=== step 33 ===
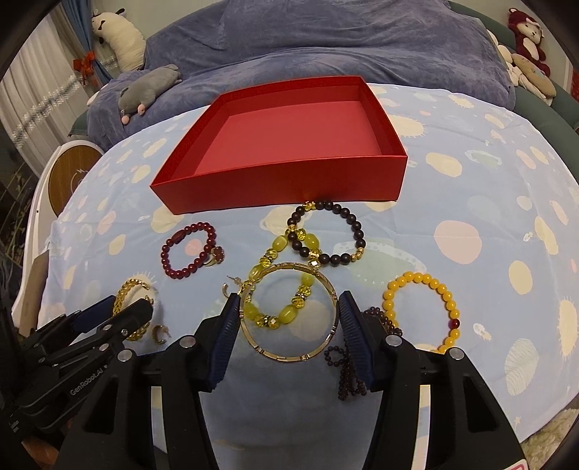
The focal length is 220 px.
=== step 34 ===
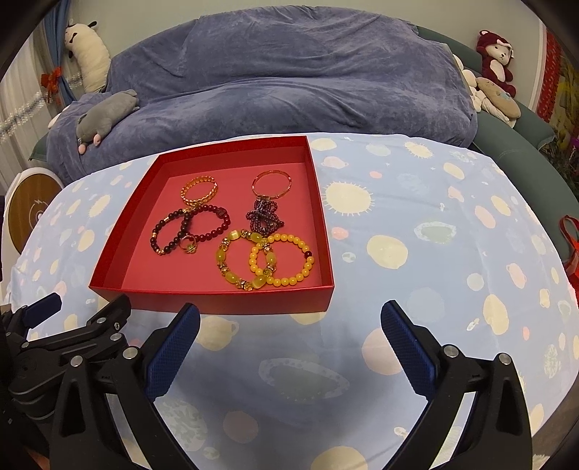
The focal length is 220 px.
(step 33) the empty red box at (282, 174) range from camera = 173 millimetres
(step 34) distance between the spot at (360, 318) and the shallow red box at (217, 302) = 124 millimetres
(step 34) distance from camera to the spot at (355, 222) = 255 millimetres
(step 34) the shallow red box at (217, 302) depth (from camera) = 168 millimetres
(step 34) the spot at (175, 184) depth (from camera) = 323 millimetres
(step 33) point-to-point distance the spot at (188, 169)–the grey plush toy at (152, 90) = 1054 millimetres
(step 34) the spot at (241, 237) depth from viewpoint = 250 millimetres
